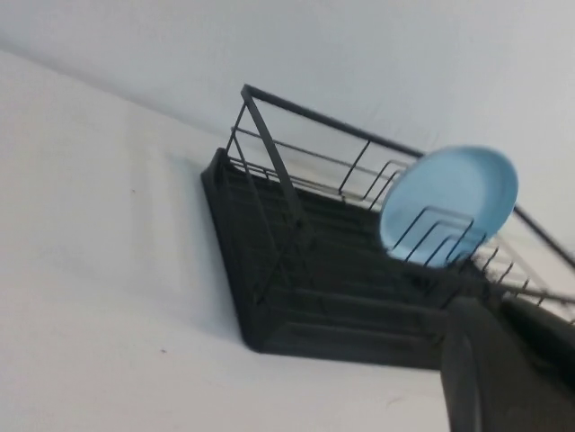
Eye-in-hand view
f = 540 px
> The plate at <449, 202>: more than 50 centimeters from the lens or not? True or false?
true
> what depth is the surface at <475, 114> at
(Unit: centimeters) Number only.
82.9
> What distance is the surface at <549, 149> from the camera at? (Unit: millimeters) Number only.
886
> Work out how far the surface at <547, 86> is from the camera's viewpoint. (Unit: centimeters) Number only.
82.1
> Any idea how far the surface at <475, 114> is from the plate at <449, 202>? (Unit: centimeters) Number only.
21.6
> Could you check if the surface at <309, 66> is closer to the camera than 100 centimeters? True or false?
true
